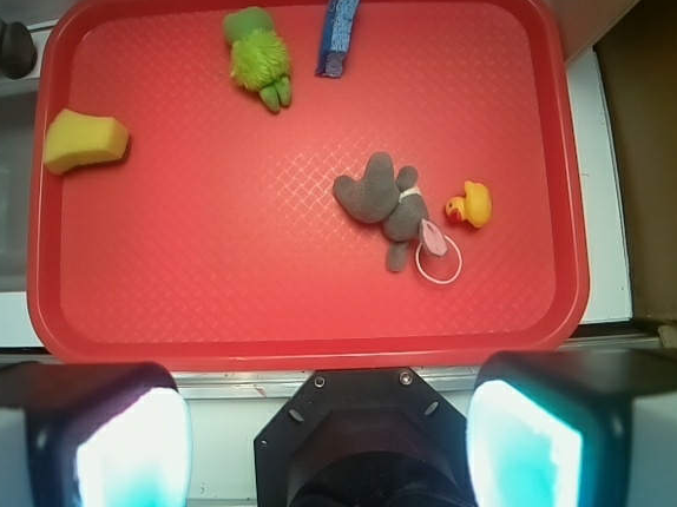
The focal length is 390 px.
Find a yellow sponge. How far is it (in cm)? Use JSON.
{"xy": [86, 140], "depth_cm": 28.6}
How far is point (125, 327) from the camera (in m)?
0.300
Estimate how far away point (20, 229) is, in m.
0.320
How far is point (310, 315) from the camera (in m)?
0.298
